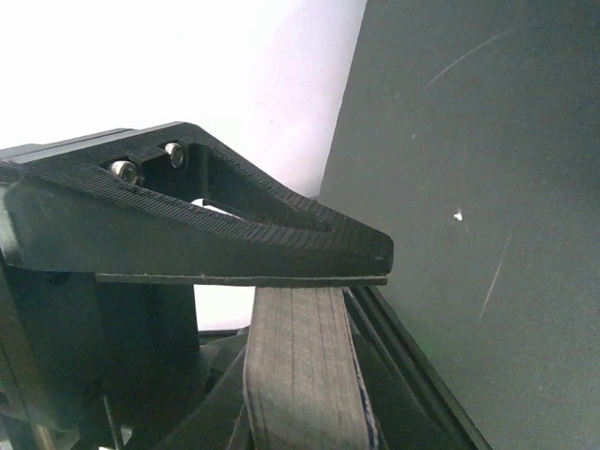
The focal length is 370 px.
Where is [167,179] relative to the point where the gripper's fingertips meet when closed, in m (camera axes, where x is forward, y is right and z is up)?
(0.002, -0.037, 0.046)

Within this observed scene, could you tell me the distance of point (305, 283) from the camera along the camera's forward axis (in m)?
0.08

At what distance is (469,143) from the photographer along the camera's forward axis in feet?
0.84

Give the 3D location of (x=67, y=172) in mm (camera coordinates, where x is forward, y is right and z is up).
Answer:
(68, -43, 10)

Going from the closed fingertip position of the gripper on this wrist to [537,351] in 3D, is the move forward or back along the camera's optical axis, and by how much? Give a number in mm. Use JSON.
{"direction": "forward", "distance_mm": 106}

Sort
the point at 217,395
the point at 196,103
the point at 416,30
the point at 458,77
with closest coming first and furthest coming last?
the point at 217,395 < the point at 458,77 < the point at 416,30 < the point at 196,103

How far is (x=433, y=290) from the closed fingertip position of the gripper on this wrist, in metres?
0.22

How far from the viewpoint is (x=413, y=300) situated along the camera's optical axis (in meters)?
0.31

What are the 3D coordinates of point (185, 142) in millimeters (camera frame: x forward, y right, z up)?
(104, -32, 24)

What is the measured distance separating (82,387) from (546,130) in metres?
0.24

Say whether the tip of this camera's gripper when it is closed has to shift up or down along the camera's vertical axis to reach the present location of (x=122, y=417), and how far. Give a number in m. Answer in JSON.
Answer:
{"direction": "down", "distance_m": 0.024}

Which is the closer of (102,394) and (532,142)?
(102,394)

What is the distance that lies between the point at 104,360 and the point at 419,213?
26.1 cm

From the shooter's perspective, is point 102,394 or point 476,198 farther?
point 476,198

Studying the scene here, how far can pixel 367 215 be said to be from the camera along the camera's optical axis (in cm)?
38.7

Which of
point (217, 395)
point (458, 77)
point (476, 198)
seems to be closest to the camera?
point (217, 395)

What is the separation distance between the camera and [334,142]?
474 millimetres

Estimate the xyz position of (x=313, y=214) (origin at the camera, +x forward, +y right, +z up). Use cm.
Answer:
(9.3, 0.4, 0.3)

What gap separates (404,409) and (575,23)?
226mm

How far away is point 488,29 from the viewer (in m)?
0.24

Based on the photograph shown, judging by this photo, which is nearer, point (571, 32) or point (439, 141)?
point (571, 32)

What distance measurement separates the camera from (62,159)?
71 millimetres

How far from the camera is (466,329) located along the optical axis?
25.1 cm

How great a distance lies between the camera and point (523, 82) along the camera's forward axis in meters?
0.22

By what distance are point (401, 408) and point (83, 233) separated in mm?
66

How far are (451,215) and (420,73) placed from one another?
129 millimetres

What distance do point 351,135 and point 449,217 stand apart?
7.54 inches
